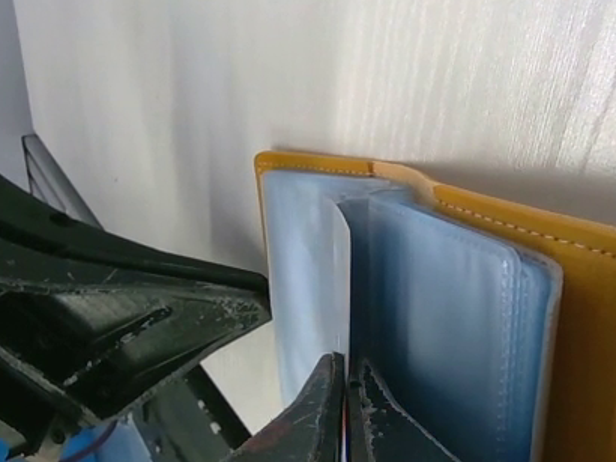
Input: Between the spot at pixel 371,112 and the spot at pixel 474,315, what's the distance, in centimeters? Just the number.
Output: 6.6
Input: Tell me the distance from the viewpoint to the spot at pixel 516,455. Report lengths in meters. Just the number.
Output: 0.104
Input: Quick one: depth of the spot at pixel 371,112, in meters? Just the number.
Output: 0.153
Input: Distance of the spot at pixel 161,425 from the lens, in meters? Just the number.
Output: 0.385
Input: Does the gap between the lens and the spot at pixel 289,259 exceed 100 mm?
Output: Yes
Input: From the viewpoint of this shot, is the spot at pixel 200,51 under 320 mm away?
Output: Yes
